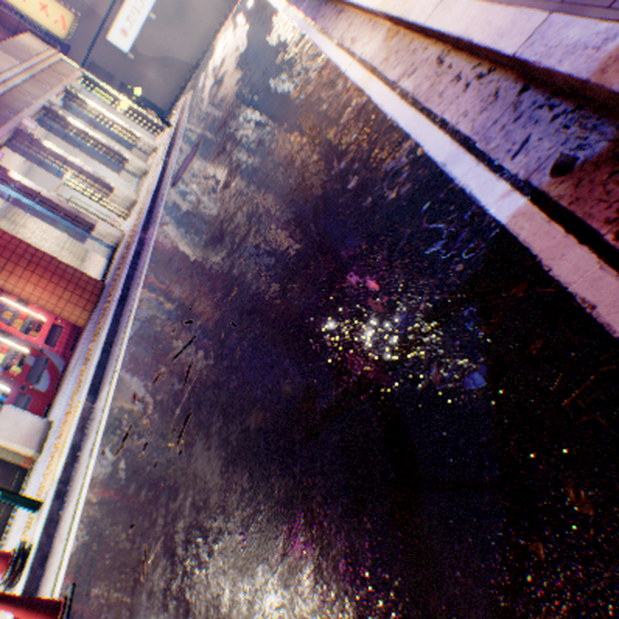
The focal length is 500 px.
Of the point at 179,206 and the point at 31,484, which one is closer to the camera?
the point at 31,484

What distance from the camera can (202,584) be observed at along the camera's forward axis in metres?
2.81

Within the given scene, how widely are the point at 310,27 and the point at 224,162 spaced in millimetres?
2512

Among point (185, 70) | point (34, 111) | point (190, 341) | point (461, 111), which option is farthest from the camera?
point (185, 70)

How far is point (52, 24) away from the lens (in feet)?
65.4

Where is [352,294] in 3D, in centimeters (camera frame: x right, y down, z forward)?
(24, -9, 304)

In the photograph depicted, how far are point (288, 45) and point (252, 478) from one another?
804cm

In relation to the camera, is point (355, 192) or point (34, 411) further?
point (34, 411)

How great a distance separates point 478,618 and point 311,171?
12.4 feet

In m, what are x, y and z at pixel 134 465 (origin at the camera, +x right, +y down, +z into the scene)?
(-1.69, 1.49, 4.64)

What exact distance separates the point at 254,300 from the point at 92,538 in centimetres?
279

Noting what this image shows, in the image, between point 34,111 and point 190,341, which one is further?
point 34,111

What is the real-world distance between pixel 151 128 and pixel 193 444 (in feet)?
74.1

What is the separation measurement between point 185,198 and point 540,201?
335 inches

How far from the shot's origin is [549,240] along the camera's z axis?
6.84 feet

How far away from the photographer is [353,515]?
2.18 m

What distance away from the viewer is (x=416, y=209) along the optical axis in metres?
2.94

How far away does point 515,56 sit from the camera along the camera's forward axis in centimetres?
250

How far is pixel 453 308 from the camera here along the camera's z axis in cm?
232

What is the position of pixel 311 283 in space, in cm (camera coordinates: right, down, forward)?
(0, -19, 353)

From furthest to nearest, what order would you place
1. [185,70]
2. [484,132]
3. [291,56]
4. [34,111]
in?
[185,70] > [34,111] > [291,56] > [484,132]

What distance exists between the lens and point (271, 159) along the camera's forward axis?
597cm

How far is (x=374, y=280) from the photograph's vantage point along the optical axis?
9.61 feet
